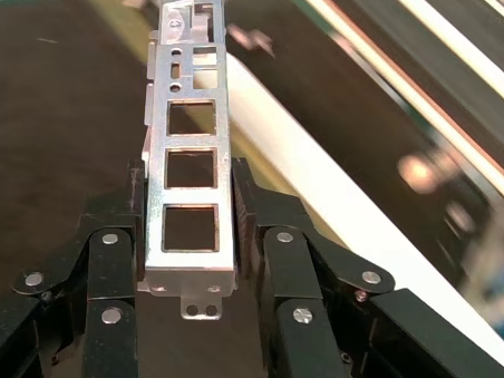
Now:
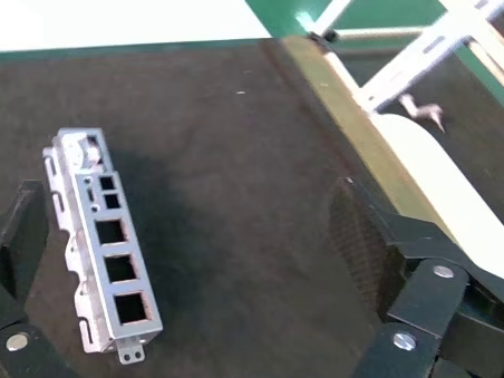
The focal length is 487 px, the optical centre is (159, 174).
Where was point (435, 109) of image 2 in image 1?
[261, 36]
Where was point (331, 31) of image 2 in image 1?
out of view
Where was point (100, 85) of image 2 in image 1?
out of view
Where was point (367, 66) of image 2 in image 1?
hidden
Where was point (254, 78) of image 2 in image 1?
[61, 26]
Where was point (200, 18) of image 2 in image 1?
out of view
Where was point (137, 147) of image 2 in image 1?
out of view
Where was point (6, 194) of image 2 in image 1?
out of view
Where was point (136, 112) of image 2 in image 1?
out of view
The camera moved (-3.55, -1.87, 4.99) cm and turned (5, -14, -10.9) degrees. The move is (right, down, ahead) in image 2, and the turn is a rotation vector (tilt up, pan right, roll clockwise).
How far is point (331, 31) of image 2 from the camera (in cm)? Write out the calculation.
Match in image 1: out of view, so can't triangulate
Estimated depth ≈ 121.7 cm
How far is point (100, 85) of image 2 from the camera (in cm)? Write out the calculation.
Match in image 1: out of view, so can't triangulate
Estimated depth ≈ 34.1 cm
